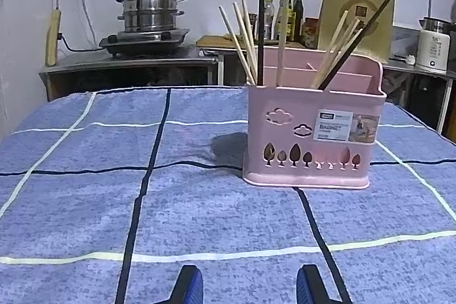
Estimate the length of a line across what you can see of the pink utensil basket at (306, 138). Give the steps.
True span ≈ 13.8 cm
Edge pixels: (248, 115), (378, 123)
Span in the image = √((378 − 248)² + (123 − 115)²) = 130 px
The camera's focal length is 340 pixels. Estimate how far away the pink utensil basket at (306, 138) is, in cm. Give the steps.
Distance from the camera = focal length × true span ÷ span in the image = 340 × 13.8 ÷ 130 = 36.1 cm
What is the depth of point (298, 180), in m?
0.37
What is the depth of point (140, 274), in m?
0.24
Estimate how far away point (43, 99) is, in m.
1.18
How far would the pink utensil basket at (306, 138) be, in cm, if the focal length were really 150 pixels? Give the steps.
Distance from the camera = focal length × true span ÷ span in the image = 150 × 13.8 ÷ 130 = 15.9 cm
